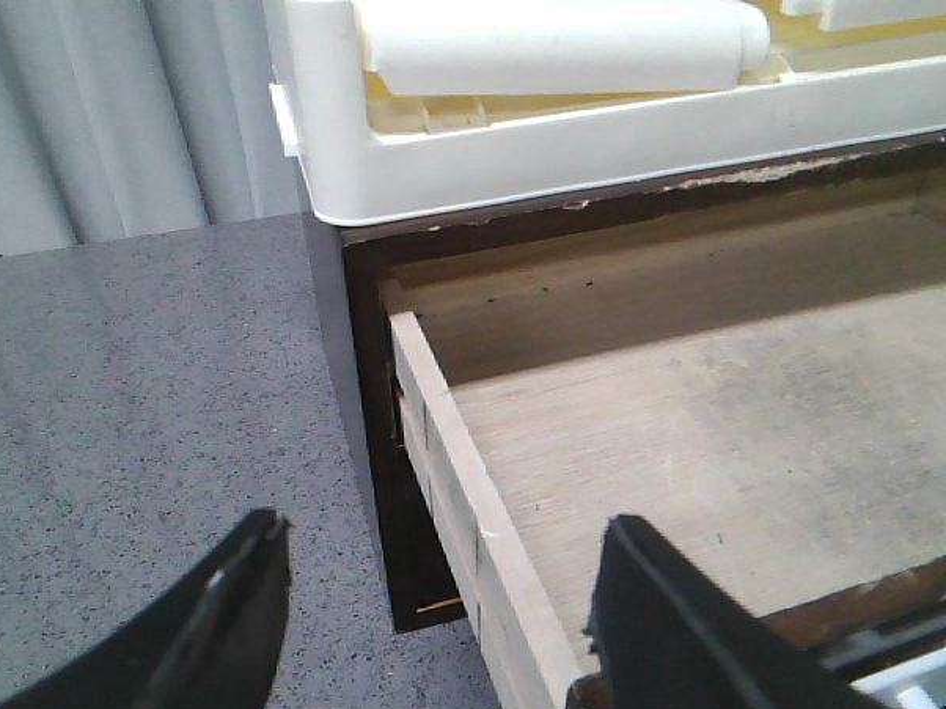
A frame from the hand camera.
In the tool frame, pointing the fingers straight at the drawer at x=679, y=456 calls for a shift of 3.6 inches to the right and 2.7 inches down.
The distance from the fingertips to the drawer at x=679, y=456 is 7.8 inches.
